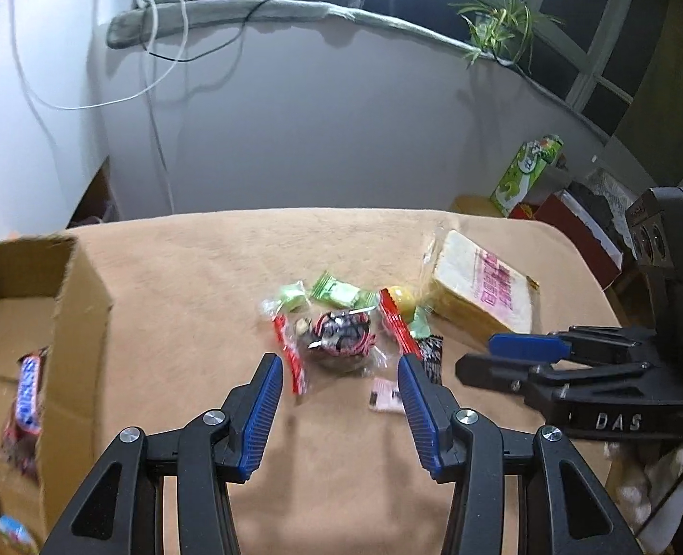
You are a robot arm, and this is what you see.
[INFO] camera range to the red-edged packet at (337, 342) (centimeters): 17
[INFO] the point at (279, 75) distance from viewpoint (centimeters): 47
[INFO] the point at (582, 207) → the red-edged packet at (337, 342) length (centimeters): 98
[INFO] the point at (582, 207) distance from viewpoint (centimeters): 70
